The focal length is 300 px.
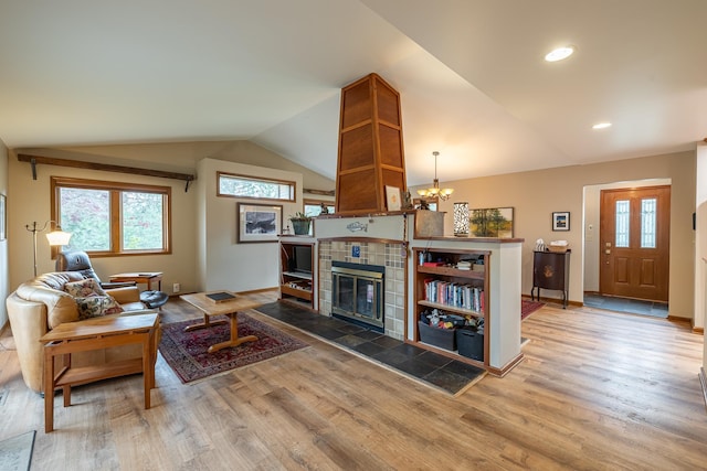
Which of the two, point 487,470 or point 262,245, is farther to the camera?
point 262,245

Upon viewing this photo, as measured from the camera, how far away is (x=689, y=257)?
4398 mm

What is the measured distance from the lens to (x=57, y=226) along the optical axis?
4.75 m

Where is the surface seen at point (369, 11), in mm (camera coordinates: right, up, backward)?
(138, 1932, -2609)

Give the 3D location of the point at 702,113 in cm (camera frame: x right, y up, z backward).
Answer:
(367, 129, -319)

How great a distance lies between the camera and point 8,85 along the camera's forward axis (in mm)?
2471

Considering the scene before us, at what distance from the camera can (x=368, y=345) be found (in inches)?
138

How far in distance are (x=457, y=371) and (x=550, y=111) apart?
2945 millimetres

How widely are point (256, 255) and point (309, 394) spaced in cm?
448

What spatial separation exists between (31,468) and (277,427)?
1.35 m

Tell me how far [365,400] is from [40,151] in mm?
5943

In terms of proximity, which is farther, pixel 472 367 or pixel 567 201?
pixel 567 201

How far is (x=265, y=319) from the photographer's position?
15.0ft

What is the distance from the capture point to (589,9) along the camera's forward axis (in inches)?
71.0

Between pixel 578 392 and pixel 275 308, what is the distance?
4.16 m

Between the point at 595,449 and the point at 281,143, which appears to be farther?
the point at 281,143

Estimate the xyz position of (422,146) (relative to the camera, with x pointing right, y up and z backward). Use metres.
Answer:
(1.27, 1.65, -5.57)

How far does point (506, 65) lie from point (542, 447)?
9.09 feet

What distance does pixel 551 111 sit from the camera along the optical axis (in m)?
3.34

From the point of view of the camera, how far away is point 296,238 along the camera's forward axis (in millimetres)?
5367

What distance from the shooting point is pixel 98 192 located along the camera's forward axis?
5211 millimetres

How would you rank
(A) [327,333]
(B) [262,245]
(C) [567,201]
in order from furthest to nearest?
(B) [262,245]
(C) [567,201]
(A) [327,333]

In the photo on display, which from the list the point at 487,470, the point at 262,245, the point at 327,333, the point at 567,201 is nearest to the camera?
the point at 487,470
